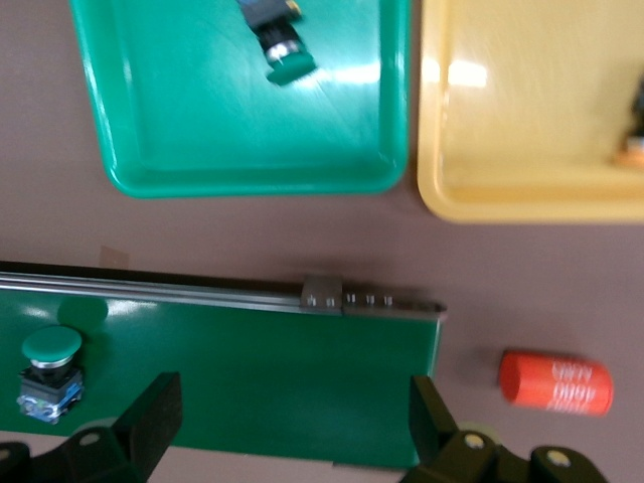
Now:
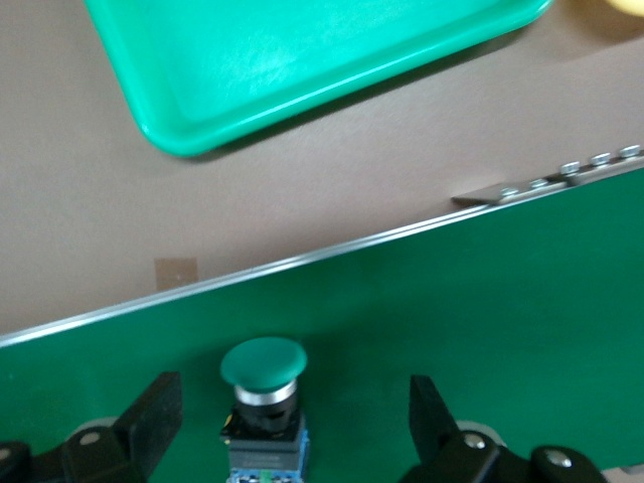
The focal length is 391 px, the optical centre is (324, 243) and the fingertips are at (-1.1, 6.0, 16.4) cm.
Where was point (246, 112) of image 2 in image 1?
[182, 181]
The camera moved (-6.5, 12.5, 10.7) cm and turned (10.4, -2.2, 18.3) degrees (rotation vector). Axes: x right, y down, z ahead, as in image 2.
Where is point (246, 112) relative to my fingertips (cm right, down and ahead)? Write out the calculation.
In image 1: (182, 181)
Lens distortion: small
Corrected for the turn = (182, 181) rotated by (-10.4, 2.2, -18.3) degrees = (198, 296)
Parallax in y = 296 - 112 = 184 px
Pixels from centre = 296 - 243 = 53 px
Depth = (focal length * move down - pixels from centre * move ahead) / parallax = (391 * 12.5 - 53 * 10.7) / 184 = (4887.5 - 567.1) / 184 = 4320.4 / 184 = 23.5 cm
Right of the camera = (x - centre x) * depth / focal length = (246 - 324) * 23.5 / 391 = -4.7 cm
Down from the camera = (y - centre y) * depth / focal length = (112 - 243) * 23.5 / 391 = -7.9 cm
Offset = (right, down, depth) - fingertips = (-4.7, -7.9, 23.5) - (-1.1, 6.0, 16.4) = (-3.6, -13.9, 7.1) cm
Between the fingers? no
